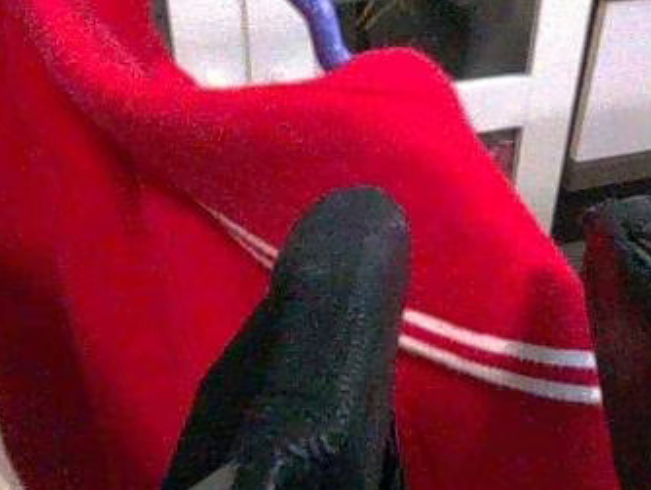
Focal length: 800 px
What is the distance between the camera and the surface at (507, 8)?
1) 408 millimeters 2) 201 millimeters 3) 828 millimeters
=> 3
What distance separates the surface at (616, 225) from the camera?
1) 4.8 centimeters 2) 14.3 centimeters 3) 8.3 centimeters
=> 3
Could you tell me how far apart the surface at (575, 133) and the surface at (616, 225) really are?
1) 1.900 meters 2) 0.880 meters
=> 2
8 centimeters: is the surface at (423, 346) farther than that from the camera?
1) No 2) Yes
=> 2
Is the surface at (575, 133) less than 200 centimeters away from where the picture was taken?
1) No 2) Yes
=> 2
